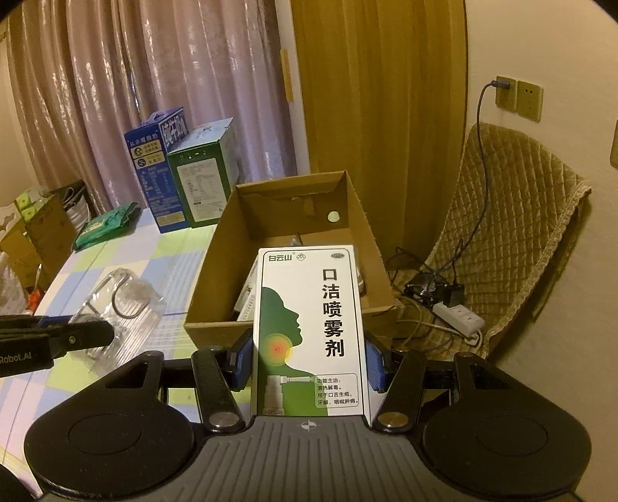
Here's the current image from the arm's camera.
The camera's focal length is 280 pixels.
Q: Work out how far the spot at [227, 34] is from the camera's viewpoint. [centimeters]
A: roughly 108.3 cm
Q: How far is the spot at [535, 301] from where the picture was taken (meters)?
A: roughly 0.558 m
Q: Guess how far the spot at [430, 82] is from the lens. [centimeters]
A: roughly 63.3 cm
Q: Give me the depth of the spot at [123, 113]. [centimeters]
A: roughly 123.6 cm
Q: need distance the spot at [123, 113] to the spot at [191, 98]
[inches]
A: roughly 16.4 in
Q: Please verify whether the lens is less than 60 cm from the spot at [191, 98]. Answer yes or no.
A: no
